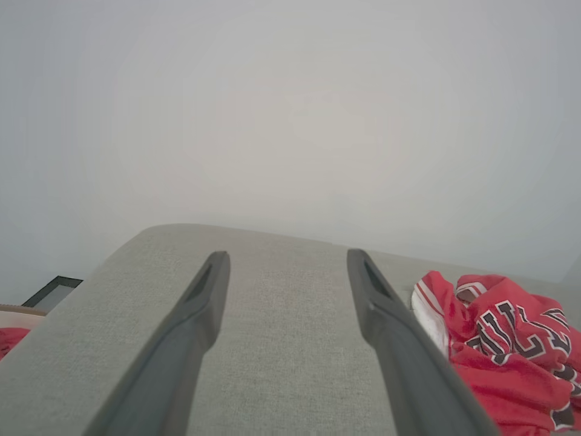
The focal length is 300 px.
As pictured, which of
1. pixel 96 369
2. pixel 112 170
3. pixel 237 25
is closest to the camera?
pixel 96 369

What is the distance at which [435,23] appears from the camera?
1.658 ft

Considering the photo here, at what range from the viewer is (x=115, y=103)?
1.880ft

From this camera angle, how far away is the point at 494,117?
58.0 centimetres

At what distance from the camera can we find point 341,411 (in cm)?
25.8

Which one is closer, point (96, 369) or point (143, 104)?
point (96, 369)

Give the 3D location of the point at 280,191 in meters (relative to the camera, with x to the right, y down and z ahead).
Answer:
(-0.023, -0.059, 0.656)

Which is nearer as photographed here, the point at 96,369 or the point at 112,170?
the point at 96,369

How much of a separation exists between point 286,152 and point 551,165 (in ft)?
1.893

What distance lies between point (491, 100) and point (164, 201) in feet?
2.358

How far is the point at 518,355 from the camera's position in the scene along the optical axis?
9.58 inches

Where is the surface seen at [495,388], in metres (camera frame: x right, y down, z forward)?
(0.164, 0.137, 0.233)

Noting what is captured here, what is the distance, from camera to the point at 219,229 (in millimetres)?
516

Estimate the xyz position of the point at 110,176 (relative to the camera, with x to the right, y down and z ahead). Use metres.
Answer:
(-0.398, -0.091, 0.648)

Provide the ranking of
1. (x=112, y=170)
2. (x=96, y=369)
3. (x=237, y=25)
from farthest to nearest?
1. (x=112, y=170)
2. (x=237, y=25)
3. (x=96, y=369)

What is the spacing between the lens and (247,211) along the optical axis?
2.229 ft

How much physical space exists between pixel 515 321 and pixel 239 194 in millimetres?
527

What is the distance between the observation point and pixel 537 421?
22.3 centimetres

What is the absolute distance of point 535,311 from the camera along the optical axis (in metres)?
0.293

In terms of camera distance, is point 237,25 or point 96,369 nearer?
point 96,369

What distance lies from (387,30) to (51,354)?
2.148ft

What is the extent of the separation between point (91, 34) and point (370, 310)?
67.8cm

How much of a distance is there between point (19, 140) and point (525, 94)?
3.435ft
